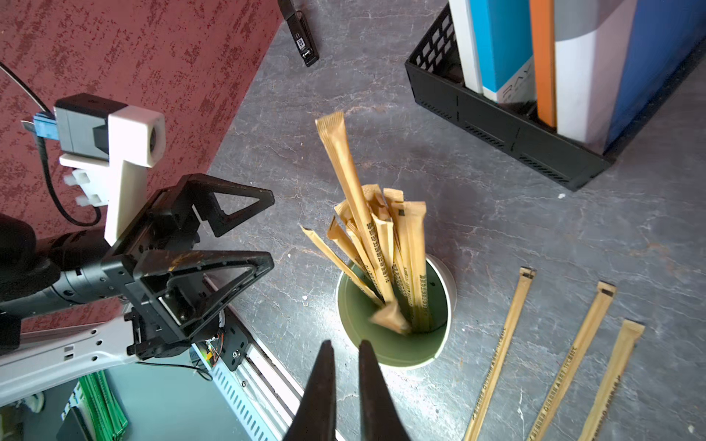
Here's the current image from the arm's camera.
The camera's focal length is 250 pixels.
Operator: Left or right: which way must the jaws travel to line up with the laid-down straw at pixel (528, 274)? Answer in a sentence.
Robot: That's right.
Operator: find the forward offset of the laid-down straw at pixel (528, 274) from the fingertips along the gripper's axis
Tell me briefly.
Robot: About 18.5 centimetres, forward only.
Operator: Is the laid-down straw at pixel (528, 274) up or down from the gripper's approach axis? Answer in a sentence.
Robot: Move down.
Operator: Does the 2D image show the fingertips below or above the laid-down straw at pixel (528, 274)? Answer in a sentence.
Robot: In the 2D image, the fingertips are below the laid-down straw at pixel (528, 274).
